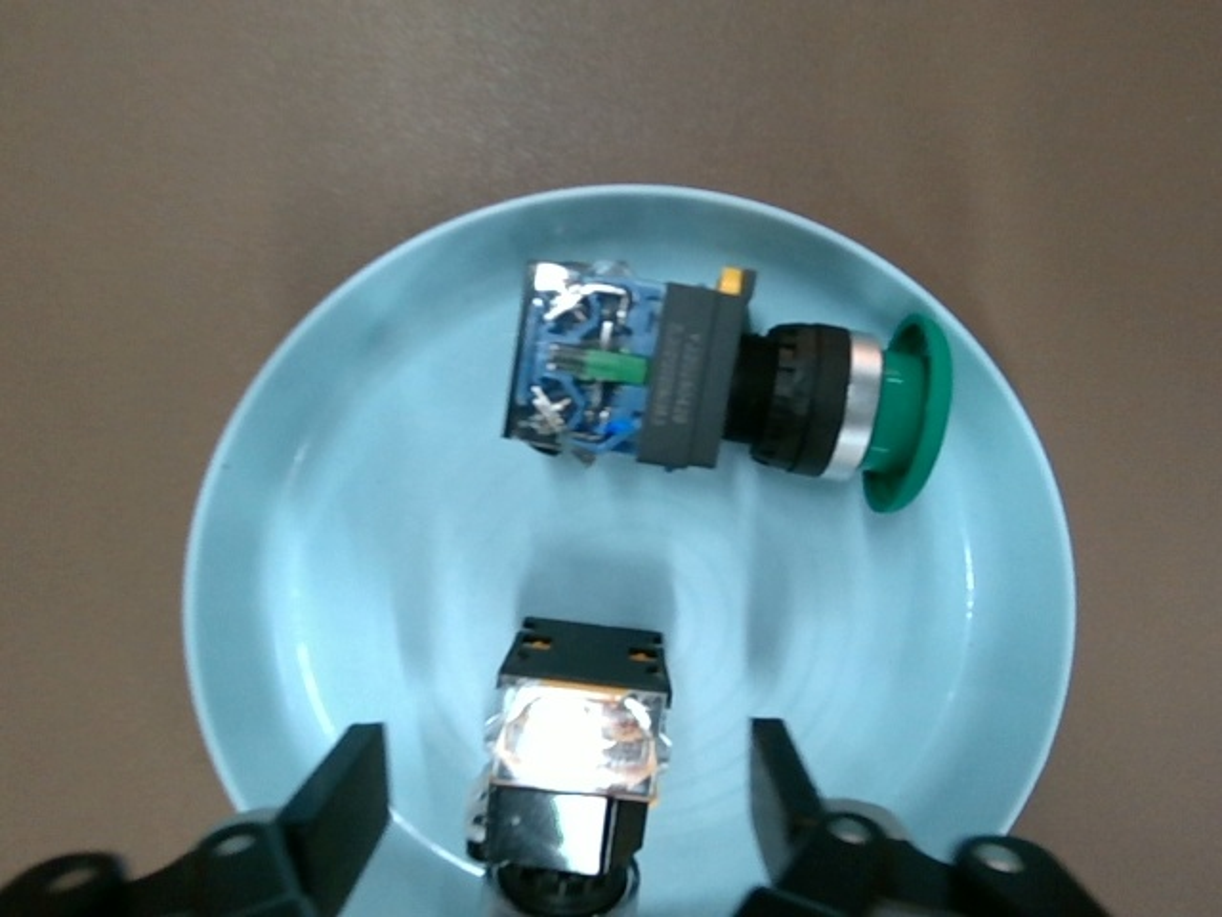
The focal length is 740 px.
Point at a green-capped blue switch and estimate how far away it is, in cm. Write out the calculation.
Position in the image: (707, 381)
Endpoints: (519, 342), (950, 413)
Span in pixels = √((950 - 519)² + (413 - 342)²) = 437 px
True span ≈ 7.9 cm
Distance = focal length · true span / span in pixels = 740 · 7.9 / 437 = 13.4 cm
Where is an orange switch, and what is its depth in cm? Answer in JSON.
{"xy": [577, 671], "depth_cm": 14.6}
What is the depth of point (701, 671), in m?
0.17
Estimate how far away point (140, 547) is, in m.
0.17
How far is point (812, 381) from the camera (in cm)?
13.3
